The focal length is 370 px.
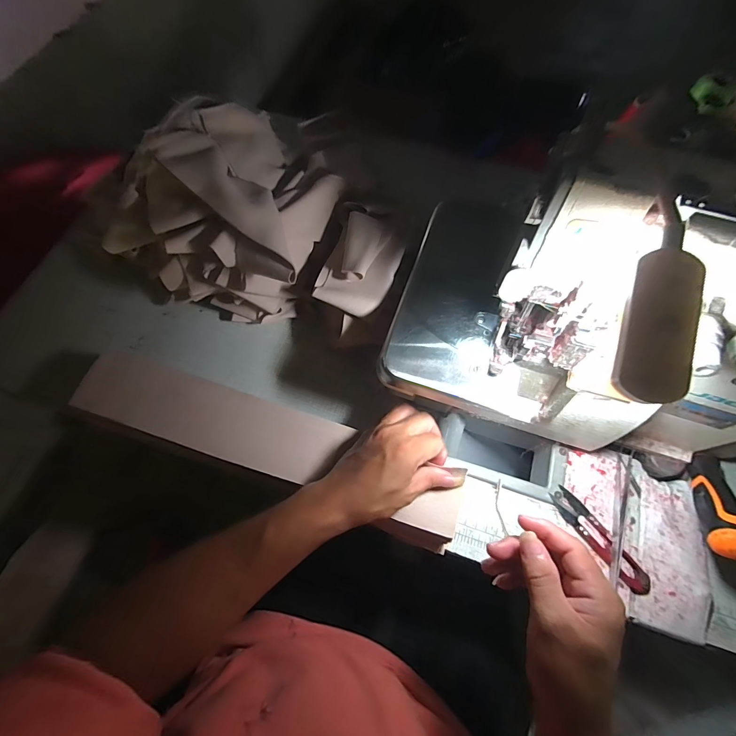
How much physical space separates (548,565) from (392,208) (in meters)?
0.347

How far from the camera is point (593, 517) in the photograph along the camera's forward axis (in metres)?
0.358

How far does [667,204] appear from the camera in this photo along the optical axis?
0.199 m

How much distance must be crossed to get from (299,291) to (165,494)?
933 millimetres

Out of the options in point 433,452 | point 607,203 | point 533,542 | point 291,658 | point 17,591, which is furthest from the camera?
point 17,591

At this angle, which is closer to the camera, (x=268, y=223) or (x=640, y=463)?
(x=268, y=223)

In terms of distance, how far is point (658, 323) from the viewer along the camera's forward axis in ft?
0.598

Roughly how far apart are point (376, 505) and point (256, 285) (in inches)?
9.30

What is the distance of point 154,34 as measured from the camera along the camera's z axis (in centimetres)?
91.0

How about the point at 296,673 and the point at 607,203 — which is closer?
the point at 607,203

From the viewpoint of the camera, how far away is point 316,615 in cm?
45.8

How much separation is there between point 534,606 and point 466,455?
24.6 centimetres

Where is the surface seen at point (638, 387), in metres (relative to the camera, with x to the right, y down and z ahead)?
(0.134, 0.010, 0.183)

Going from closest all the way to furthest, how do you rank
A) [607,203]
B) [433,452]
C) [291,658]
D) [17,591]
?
[607,203]
[433,452]
[291,658]
[17,591]

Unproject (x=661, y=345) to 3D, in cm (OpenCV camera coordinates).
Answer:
(14.4, -1.1, 18.2)

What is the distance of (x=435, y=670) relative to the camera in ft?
1.387

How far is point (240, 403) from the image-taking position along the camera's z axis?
0.380 m

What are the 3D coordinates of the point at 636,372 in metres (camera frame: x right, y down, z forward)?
(0.133, 0.002, 0.184)

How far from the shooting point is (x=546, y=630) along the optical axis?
227 millimetres

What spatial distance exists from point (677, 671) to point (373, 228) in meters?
0.594

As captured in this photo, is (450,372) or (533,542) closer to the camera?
(533,542)

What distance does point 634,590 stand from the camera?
1.103 feet

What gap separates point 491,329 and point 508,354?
31mm
